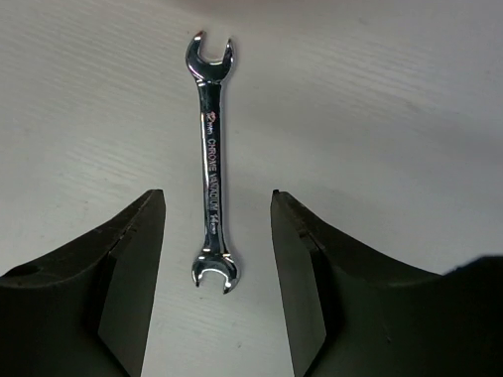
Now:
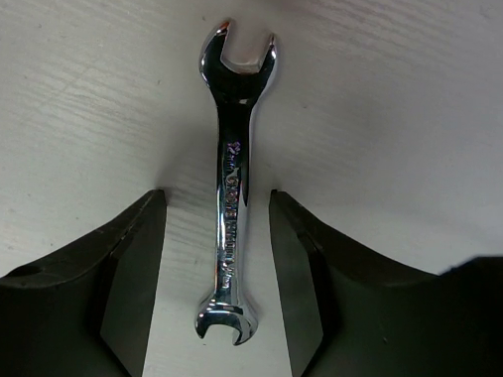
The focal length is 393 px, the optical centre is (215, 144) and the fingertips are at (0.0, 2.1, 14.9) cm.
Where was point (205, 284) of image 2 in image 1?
[198, 234]
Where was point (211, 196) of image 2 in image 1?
[199, 157]
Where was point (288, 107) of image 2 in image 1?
[245, 88]
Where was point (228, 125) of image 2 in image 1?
[206, 99]
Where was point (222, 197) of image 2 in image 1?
[205, 155]
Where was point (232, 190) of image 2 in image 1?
[212, 149]
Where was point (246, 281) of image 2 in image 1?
[230, 231]
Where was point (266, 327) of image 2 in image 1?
[250, 278]
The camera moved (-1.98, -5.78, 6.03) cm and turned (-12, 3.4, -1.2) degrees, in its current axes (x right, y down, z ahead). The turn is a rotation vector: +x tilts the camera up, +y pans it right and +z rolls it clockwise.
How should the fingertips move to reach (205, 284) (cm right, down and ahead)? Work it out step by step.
Match in image 1: (198, 234)
Lens distortion: small
With the camera's turn undone = (198, 234) rotated by (12, -3.4, 1.2) degrees = (174, 150)
Shift in y = 150 − 284 = -134 px
Pixels from centre = 150 − 144 = 6 px
Depth = (focal length × move down − pixels from centre × move ahead) ÷ shift = (393 × (-5.78) − 6 × 6.03) ÷ (-134) = (-2271.54 − 36.18) ÷ (-134) = -2307.72 ÷ (-134) = 17.2 cm
Right of the camera = (x − centre x) × depth ÷ focal length = (205 − 215) × 17.2 ÷ 393 = -0.4 cm
Down from the camera = (y − centre y) × depth ÷ focal length = (284 − 144) × 17.2 ÷ 393 = 6.1 cm
Offset = (right, down, depth) − fingertips = (-0.4, 6.1, 17.2) − (0.0, 2.1, 14.9) = (-0.4, 4.0, 2.3) cm
Between the fingers? no
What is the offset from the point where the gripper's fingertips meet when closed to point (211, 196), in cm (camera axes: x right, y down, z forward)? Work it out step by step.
Match in image 1: (199, 157)
Lens distortion: small
With the camera's turn undone = (199, 157) rotated by (12, -3.4, 1.2) degrees = (176, 73)
Shift in y = 73 − 196 = -123 px
Pixels from centre = 73 − 144 = -71 px
Depth = (focal length × move down − pixels from centre × move ahead) ÷ shift = (393 × (-5.78) − (-71) × 6.03) ÷ (-123) = (-2271.54 − (-428.13)) ÷ (-123) = -1843.41 ÷ (-123) = 15.0 cm
Right of the camera = (x − centre x) × depth ÷ focal length = (211 − 215) × 15.0 ÷ 393 = -0.2 cm
Down from the camera = (y − centre y) × depth ÷ focal length = (196 − 144) × 15.0 ÷ 393 = 2.0 cm
Offset = (right, down, depth) − fingertips = (-0.2, 2.0, 15.0) − (0.0, 2.1, 14.9) = (-0.2, -0.1, 0.1) cm
Between the fingers? yes
